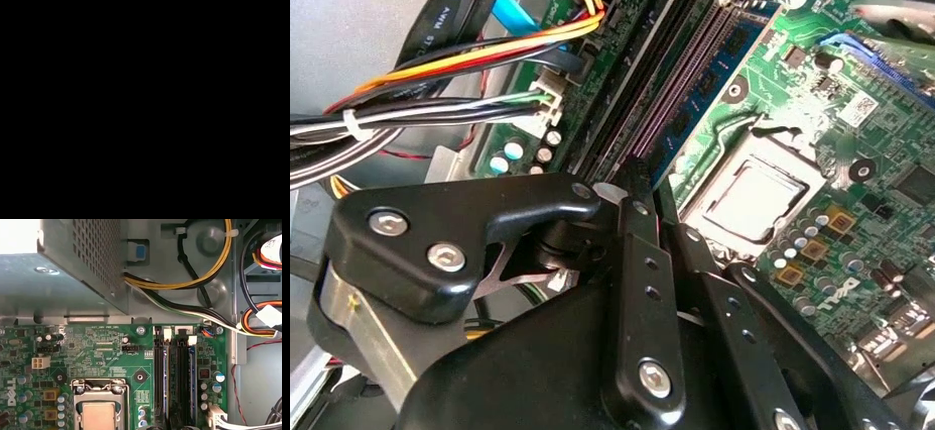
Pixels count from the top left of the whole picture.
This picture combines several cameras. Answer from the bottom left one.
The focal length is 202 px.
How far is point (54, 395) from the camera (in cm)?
18.0
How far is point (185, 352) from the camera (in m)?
0.175
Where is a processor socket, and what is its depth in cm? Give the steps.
Location: (99, 416)
Endpoints: (74, 413), (129, 410)
Size in pixels = √((129 - 74)² + (413 - 410)²) = 55 px
Physical size ≈ 5.0 cm
Distance from the camera = focal length × physical size / size in pixels = 202 × 5.0 / 55 = 18.4 cm
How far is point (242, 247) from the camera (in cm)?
18.9
